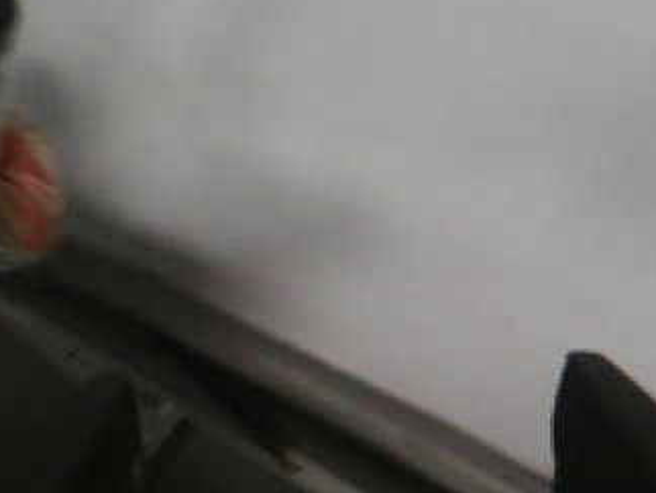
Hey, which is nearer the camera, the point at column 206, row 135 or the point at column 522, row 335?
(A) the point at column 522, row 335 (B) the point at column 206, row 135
A
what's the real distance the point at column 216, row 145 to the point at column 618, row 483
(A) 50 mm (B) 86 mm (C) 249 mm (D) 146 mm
C
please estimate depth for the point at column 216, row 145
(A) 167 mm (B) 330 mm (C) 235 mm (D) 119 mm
B
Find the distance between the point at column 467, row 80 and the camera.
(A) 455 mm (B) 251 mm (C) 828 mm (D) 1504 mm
B
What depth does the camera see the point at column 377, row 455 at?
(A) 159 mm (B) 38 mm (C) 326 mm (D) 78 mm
C
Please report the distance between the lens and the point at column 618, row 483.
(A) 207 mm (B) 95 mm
B
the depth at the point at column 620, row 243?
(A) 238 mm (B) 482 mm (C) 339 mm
A
